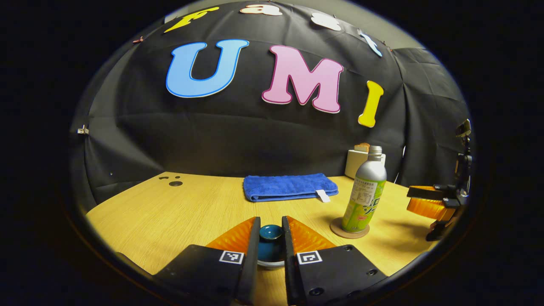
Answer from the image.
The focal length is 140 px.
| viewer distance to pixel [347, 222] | 0.198 m |
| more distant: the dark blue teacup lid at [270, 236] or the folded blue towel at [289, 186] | the folded blue towel |
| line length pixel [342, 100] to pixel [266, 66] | 0.360 m |
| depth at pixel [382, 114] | 0.522 m |
